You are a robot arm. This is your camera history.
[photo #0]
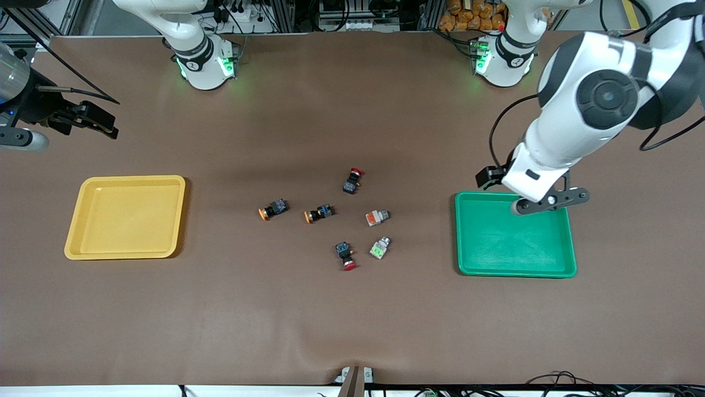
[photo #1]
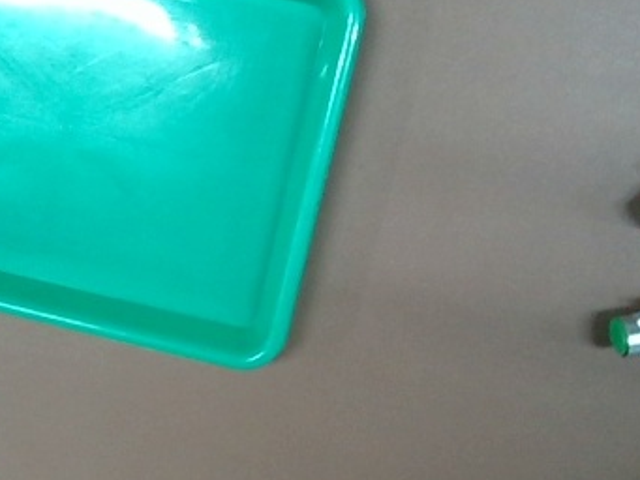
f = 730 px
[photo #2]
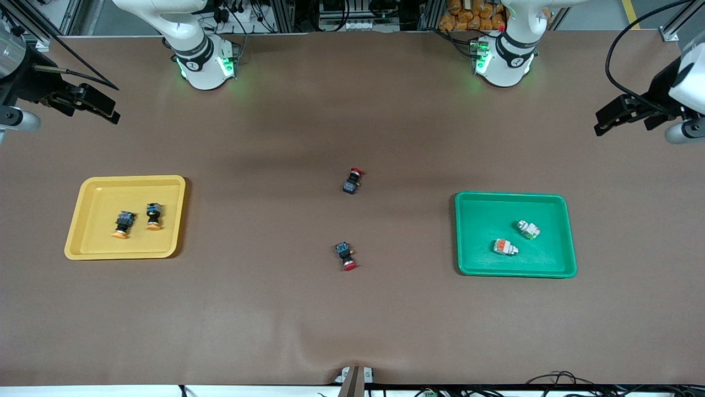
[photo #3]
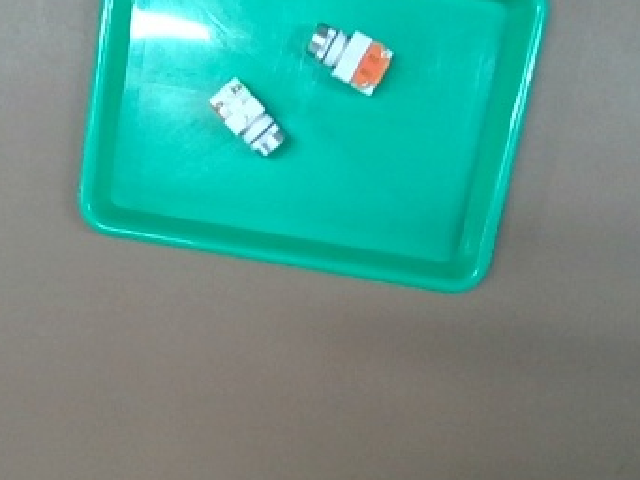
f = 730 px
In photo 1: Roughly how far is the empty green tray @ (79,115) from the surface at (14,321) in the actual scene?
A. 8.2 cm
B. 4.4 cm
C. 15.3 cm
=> C. 15.3 cm
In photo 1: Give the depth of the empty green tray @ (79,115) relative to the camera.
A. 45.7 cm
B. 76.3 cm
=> A. 45.7 cm
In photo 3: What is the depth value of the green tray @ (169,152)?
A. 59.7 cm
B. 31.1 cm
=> A. 59.7 cm
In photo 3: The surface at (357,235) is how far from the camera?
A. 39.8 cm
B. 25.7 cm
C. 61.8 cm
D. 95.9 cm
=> C. 61.8 cm
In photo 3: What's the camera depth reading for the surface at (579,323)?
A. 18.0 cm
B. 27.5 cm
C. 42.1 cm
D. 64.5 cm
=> D. 64.5 cm
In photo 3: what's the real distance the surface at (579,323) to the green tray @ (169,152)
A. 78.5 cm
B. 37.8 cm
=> B. 37.8 cm
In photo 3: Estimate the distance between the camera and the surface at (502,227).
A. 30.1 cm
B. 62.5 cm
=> B. 62.5 cm
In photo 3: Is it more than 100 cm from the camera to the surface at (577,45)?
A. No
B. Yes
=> A. No
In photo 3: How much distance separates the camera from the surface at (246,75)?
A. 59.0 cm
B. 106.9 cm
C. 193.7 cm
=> A. 59.0 cm
